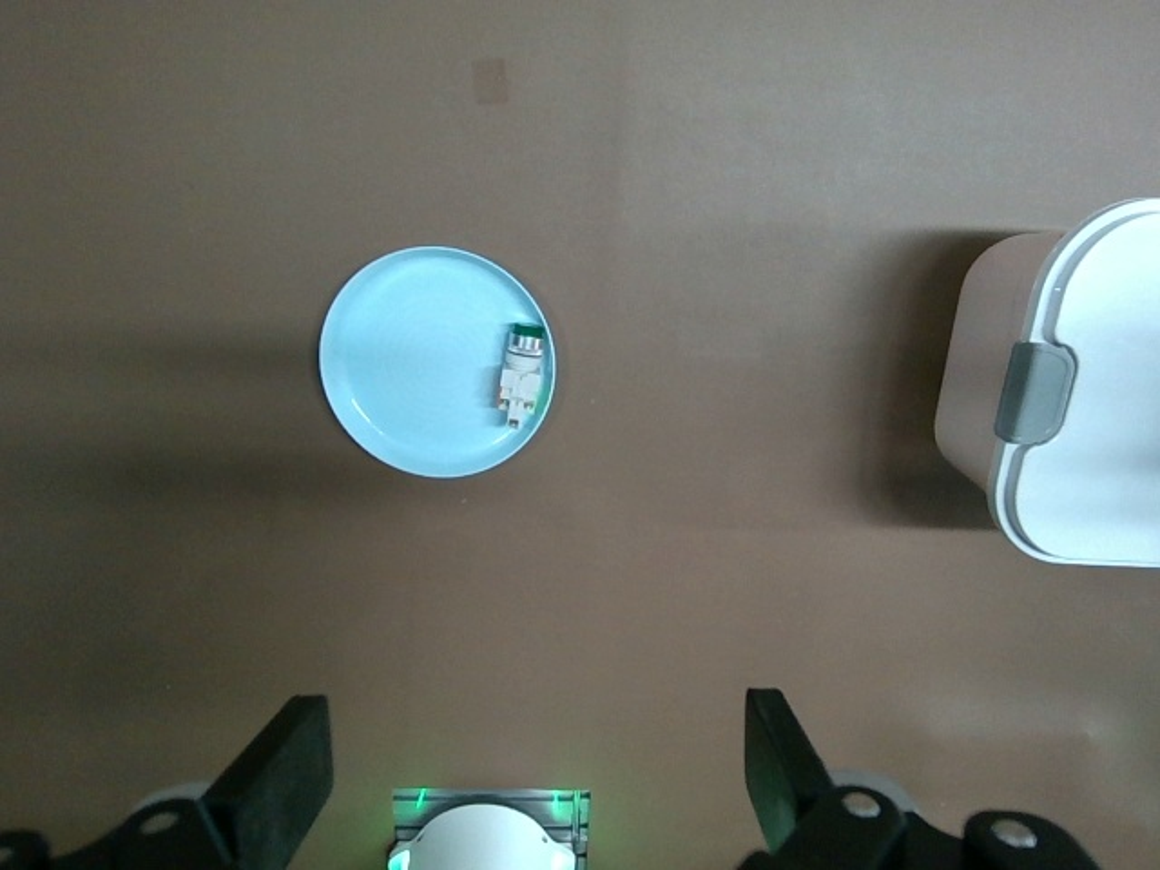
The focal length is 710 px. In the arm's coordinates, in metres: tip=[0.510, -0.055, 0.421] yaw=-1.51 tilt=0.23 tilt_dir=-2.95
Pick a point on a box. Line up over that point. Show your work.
Box: pixel (1088, 417)
Going straight down, the gripper lands at: (556, 361)
Gap right in the image ≈ 0.339 m
Gap up in the image ≈ -0.016 m
Image right, in the arm's axes = (cos(yaw), sin(yaw)) = (cos(-1.51), sin(-1.51)) = (0.061, -0.998)
Image up, in the arm's axes = (-sin(yaw), cos(yaw)) = (0.998, 0.061)
Move = gap right × image right + gap up × image up = 0.339 × (0.061, -0.998) + (-0.016) × (0.998, 0.061) = (0.005, -0.339) m
Goal = tip + move = (0.510, -0.055) + (0.005, -0.339) = (0.515, -0.394) m
Length of the move = √(0.005² + (-0.339)²) = 0.339 m
Lined up before moving (within 0.02 m)? 0.339 ≥ 0.02, so no
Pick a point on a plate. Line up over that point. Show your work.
Plate: pixel (408, 372)
Going straight down, the gripper lands at: (556, 361)
Gap right in the image ≈ -0.120 m
Gap up in the image ≈ -0.009 m
Image right, in the arm's axes = (cos(yaw), sin(yaw)) = (cos(-1.51), sin(-1.51)) = (0.061, -0.998)
Image up, in the arm's axes = (-sin(yaw), cos(yaw)) = (0.998, 0.061)
Move = gap right × image right + gap up × image up = -0.120 × (0.061, -0.998) + (-0.009) × (0.998, 0.061) = (-0.016, 0.119) m
Goal = tip + move = (0.510, -0.055) + (-0.016, 0.119) = (0.494, 0.064) m
Length of the move = √((-0.016)² + 0.119²) = 0.120 m
Lined up before moving (within 0.02 m)? 0.120 ≥ 0.02, so no
